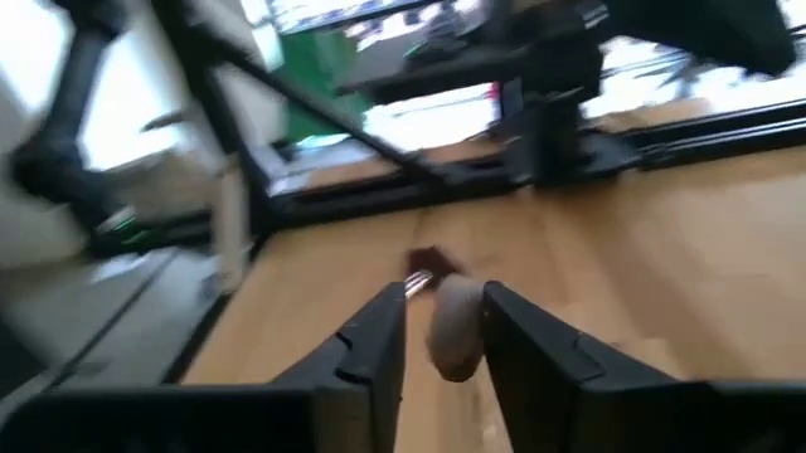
The distance from the fingertips to the makeup brush at (455,341) is 0.5 in.
